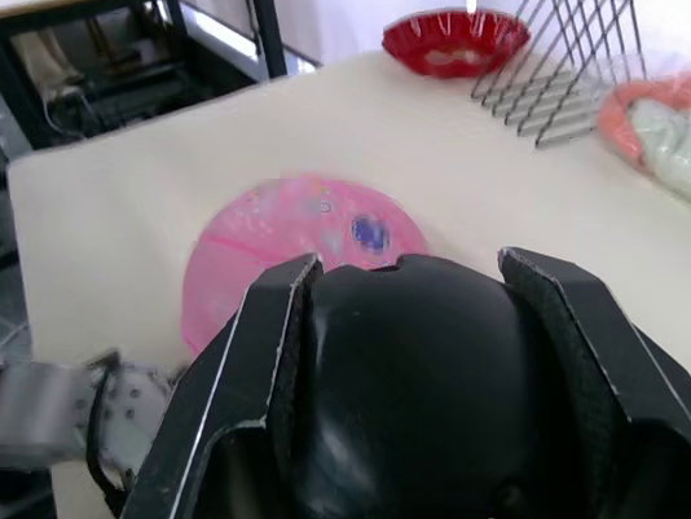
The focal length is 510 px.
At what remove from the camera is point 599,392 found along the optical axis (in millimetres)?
60

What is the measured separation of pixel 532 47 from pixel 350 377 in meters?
0.870

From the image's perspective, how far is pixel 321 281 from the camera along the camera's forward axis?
0.281ft

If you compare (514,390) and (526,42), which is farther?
(526,42)

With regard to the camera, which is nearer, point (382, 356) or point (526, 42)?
point (382, 356)

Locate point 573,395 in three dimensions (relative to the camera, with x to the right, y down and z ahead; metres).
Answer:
(0.030, 0.018, 0.066)

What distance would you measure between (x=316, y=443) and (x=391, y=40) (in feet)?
2.854

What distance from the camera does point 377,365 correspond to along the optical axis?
68 mm

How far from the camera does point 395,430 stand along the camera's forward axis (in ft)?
0.209

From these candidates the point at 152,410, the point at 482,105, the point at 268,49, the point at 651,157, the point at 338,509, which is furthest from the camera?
the point at 268,49

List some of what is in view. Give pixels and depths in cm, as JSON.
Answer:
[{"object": "handle", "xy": [401, 409], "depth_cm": 6.5}]

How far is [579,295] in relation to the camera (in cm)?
7.0

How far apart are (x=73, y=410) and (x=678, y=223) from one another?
54.0cm

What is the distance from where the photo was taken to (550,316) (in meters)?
0.074

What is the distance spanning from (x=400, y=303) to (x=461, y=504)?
27 millimetres

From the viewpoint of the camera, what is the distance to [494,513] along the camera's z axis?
6.2 cm

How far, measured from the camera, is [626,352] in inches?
2.43

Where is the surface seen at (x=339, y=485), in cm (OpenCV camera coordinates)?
(-0.1, 2.7, 6.2)
